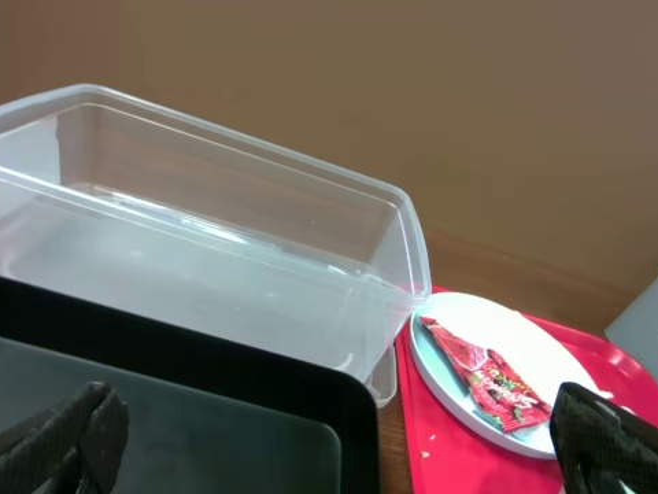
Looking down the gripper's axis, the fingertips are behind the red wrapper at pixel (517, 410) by 172 mm.
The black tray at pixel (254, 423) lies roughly 208 mm from the fingertips.
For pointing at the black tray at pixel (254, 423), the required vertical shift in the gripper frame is down.
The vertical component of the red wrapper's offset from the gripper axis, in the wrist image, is 182 mm down.
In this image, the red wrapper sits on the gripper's right.
